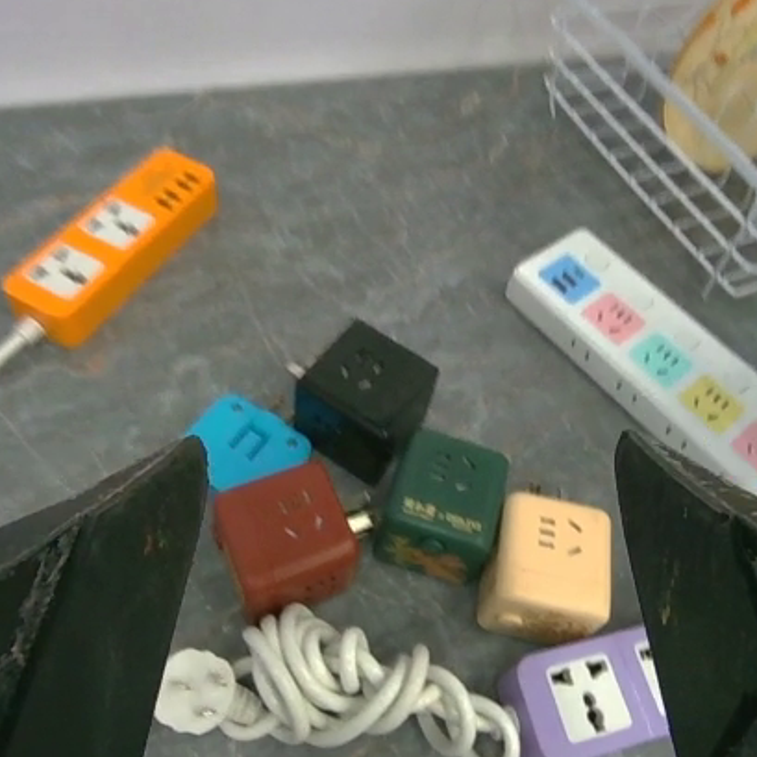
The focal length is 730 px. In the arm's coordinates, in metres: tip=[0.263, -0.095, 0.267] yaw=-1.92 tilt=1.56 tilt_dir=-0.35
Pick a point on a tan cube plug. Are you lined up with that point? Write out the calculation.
Tan cube plug: pixel (548, 578)
Going straight down, the gripper lands at: (343, 711)
Gap right in the picture ≈ 0.093 m
Gap up in the picture ≈ 0.057 m
Picture right, in the arm's axes = (cos(yaw), sin(yaw)) = (cos(-1.92), sin(-1.92)) = (-0.342, -0.940)
Picture up, in the arm's axes = (-sin(yaw), cos(yaw)) = (0.940, -0.342)
Move = gap right * picture right + gap up * picture up = 0.093 * (-0.342, -0.940) + 0.057 * (0.940, -0.342) = (0.022, -0.107) m
Goal = tip + move = (0.263, -0.095) + (0.022, -0.107) = (0.285, -0.202) m
Length of the move = sqrt(0.022^2 + (-0.107)^2) = 0.109 m
Lined up (within 0.02 m)? 0.109 >= 0.02, so no
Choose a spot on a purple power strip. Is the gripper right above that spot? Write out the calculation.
Purple power strip: pixel (585, 698)
Going straight down, the gripper lands at: (343, 711)
Gap right in the picture ≈ 0.113 m
Gap up in the picture ≈ 0.009 m
Picture right, in the arm's axes = (cos(yaw), sin(yaw)) = (cos(-1.92), sin(-1.92)) = (-0.342, -0.940)
Picture up, in the arm's axes = (-sin(yaw), cos(yaw)) = (0.940, -0.342)
Move = gap right * picture right + gap up * picture up = 0.113 * (-0.342, -0.940) + 0.009 * (0.940, -0.342) = (-0.030, -0.109) m
Goal = tip + move = (0.263, -0.095) + (-0.030, -0.109) = (0.233, -0.204) m
Length of the move = sqrt((-0.030)^2 + (-0.109)^2) = 0.113 m
Lined up (within 0.02 m)? 0.113 >= 0.02, so no
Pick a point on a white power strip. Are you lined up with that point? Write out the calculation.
White power strip: pixel (639, 347)
Going straight down, the gripper lands at: (343, 711)
Gap right in the picture ≈ 0.182 m
Gap up in the picture ≈ 0.229 m
Picture right, in the arm's axes = (cos(yaw), sin(yaw)) = (cos(-1.92), sin(-1.92)) = (-0.342, -0.940)
Picture up, in the arm's axes = (-sin(yaw), cos(yaw)) = (0.940, -0.342)
Move = gap right * picture right + gap up * picture up = 0.182 * (-0.342, -0.940) + 0.229 * (0.940, -0.342) = (0.153, -0.249) m
Goal = tip + move = (0.263, -0.095) + (0.153, -0.249) = (0.416, -0.344) m
Length of the move = sqrt(0.153^2 + (-0.249)^2) = 0.292 m
Lined up (within 0.02 m)? 0.292 >= 0.02, so no
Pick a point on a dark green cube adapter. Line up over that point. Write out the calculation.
Dark green cube adapter: pixel (441, 509)
Going straight down, the gripper lands at: (343, 711)
Gap right in the picture ≈ 0.041 m
Gap up in the picture ≈ 0.088 m
Picture right, in the arm's axes = (cos(yaw), sin(yaw)) = (cos(-1.92), sin(-1.92)) = (-0.342, -0.940)
Picture up, in the arm's axes = (-sin(yaw), cos(yaw)) = (0.940, -0.342)
Move = gap right * picture right + gap up * picture up = 0.041 * (-0.342, -0.940) + 0.088 * (0.940, -0.342) = (0.069, -0.069) m
Goal = tip + move = (0.263, -0.095) + (0.069, -0.069) = (0.332, -0.164) m
Length of the move = sqrt(0.069^2 + (-0.069)^2) = 0.098 m
Lined up to begin with (within 0.02 m)? 0.098 >= 0.02, so no
